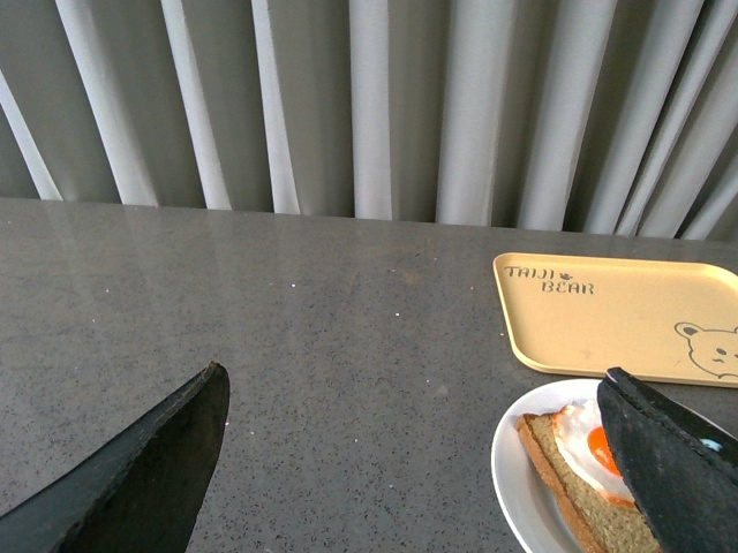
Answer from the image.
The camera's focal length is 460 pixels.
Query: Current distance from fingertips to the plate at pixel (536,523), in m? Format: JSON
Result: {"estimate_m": 0.255}
